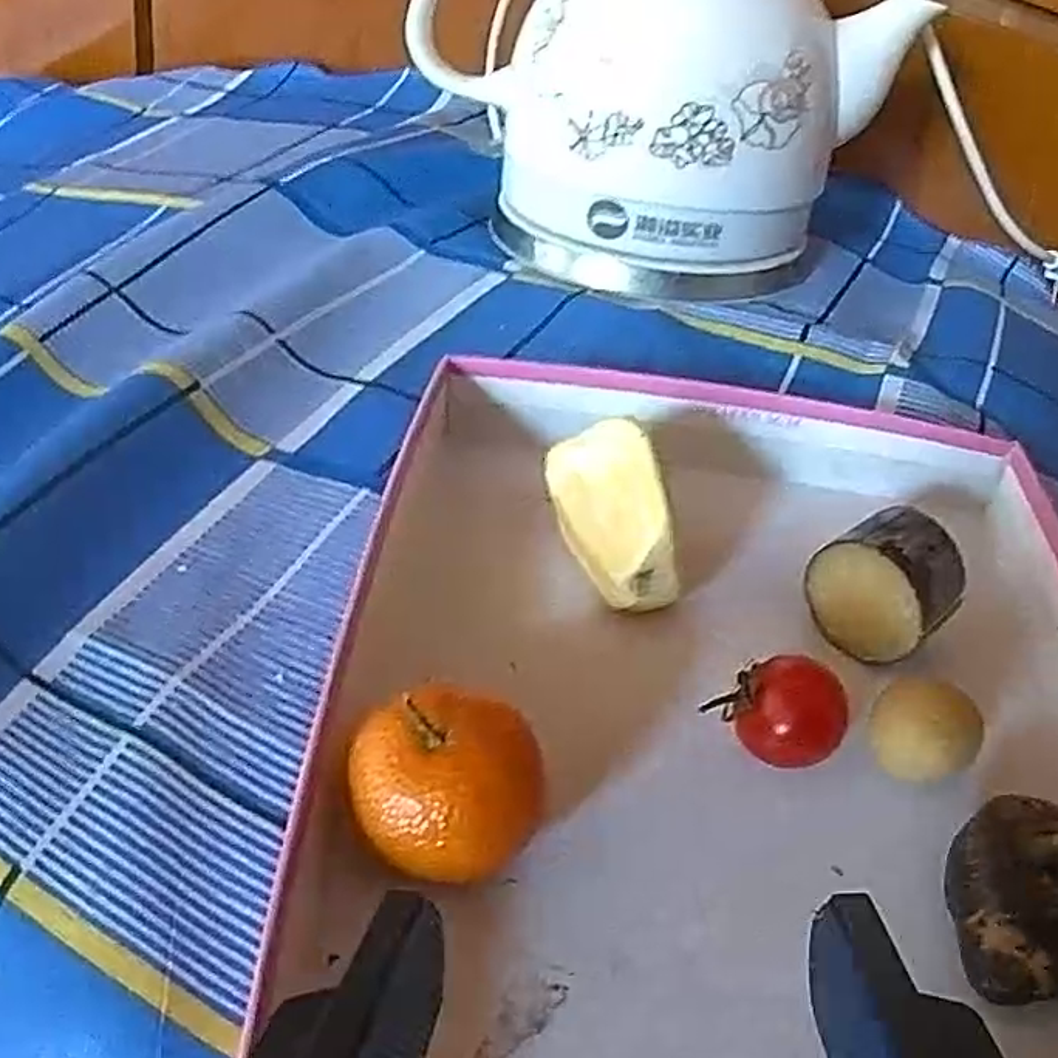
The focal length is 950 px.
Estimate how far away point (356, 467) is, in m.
0.280
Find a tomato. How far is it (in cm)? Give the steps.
Pixel: (788, 713)
Opposite edges: (741, 670), (836, 752)
Span in the image = sqrt((836 - 741)^2 + (752 - 670)^2) = 125 px
Physical span: about 2.9 cm
Depth = focal length * physical span / span in the image = 950 * 2.9 / 125 = 22.0 cm
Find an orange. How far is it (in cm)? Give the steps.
Pixel: (446, 778)
Opposite edges: (444, 684), (444, 885)
Span in the image = 885 - 684 = 201 px
Physical span: about 3.8 cm
Depth = focal length * physical span / span in the image = 950 * 3.8 / 201 = 18.0 cm
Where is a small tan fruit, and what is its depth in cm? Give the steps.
Pixel: (924, 732)
Opposite edges: (926, 679), (926, 783)
Span in the image = 783 - 679 = 104 px
Physical span: about 2.4 cm
Depth = focal length * physical span / span in the image = 950 * 2.4 / 104 = 21.9 cm
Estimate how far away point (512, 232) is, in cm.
40.1
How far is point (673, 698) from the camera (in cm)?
23.1
